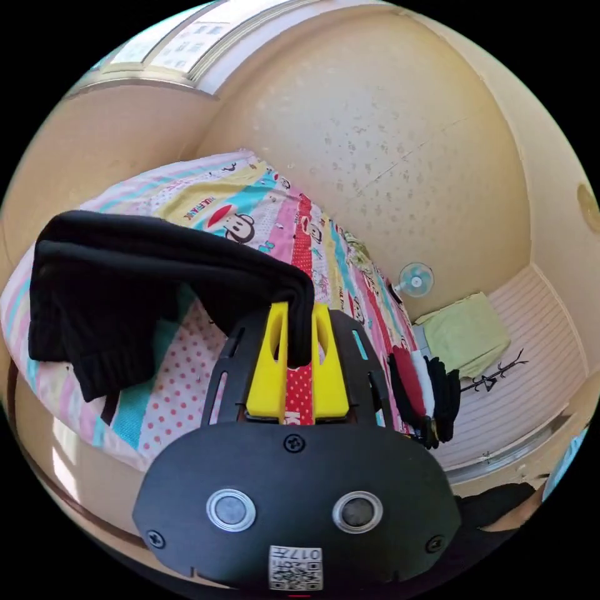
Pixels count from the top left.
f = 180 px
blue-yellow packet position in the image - Not in frame
